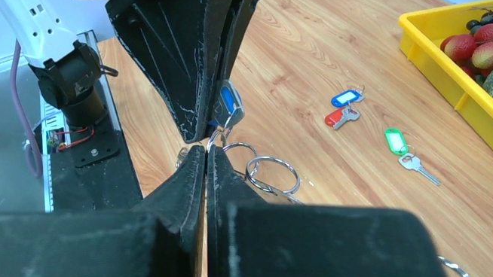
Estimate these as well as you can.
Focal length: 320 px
### If the blue-tagged key at (228, 106) is going to bump into the green-tagged key at (398, 147) by moving sideways, it has to move which way in the picture, right or left?
A: left
B: right
B

### Does `assert z(the blue-tagged key at (228, 106)) >= z(the green-tagged key at (398, 147))` pass, with z the distance along the camera's optical axis?
A: no
B: yes
A

### To make 'the blue-tagged key at (228, 106) is ___ the camera than the green-tagged key at (398, 147)' true, which would you put in the blank, farther from or closer to?
A: farther from
B: closer to
B

### Assuming the lens faces south, is the blue-tagged key at (228, 106) east or west of the green-tagged key at (398, 147)?
A: west
B: east
B

